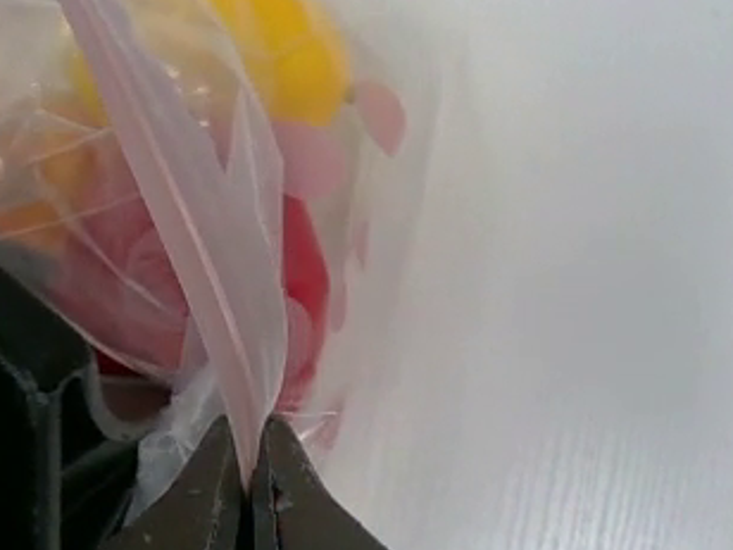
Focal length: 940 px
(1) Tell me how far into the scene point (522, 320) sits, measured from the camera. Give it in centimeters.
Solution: Roughly 32.3 cm.
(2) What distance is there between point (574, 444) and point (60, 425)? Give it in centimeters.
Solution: Just about 21.6 cm.
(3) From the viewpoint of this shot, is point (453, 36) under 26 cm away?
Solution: no
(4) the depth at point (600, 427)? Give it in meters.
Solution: I'd say 0.316 m.
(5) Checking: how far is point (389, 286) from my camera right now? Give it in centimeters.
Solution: I'd say 32.6 cm.
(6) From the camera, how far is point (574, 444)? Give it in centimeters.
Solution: Estimated at 31.5 cm.
